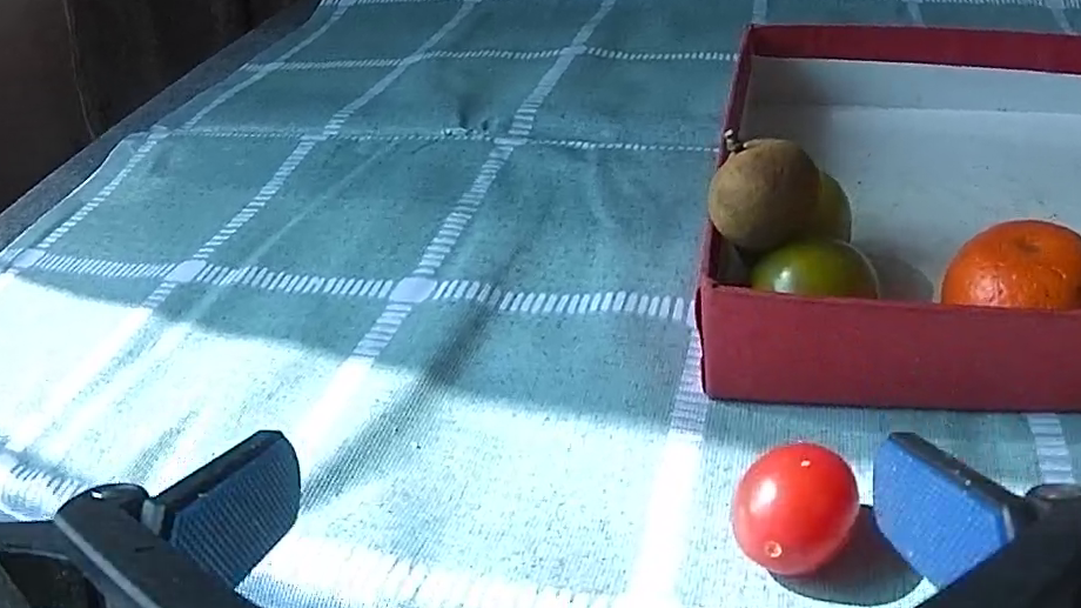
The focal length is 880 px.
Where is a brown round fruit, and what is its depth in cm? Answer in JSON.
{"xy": [763, 198], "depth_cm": 20.7}
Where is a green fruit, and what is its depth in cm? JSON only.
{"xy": [816, 267], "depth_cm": 20.6}
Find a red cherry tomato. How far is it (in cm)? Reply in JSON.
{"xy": [796, 500], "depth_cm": 16.1}
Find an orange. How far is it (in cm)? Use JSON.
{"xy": [1011, 261], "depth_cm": 19.8}
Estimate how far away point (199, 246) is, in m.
0.30
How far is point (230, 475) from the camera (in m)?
0.11
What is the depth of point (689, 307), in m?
0.25
